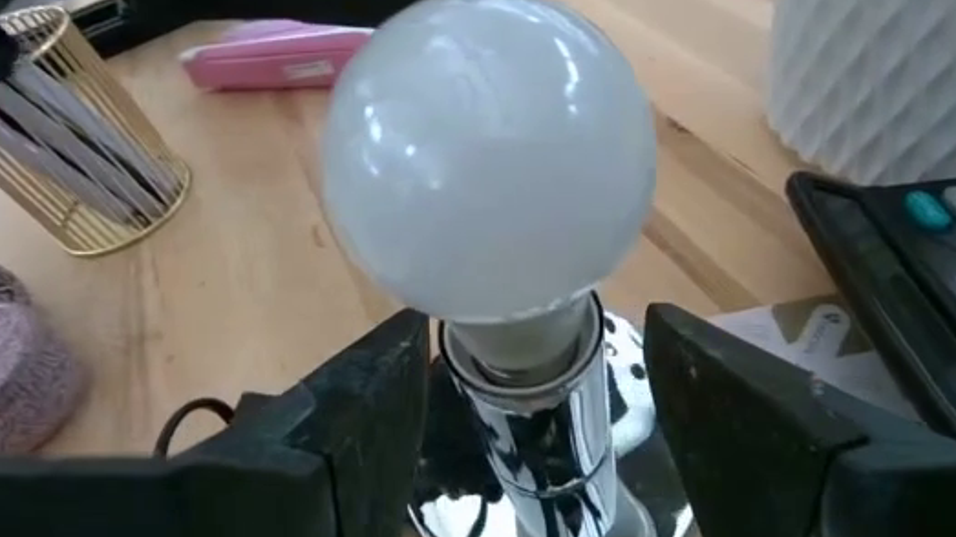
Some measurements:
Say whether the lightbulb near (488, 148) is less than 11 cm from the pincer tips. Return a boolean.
True
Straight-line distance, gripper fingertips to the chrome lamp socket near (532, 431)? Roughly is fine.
2 cm.
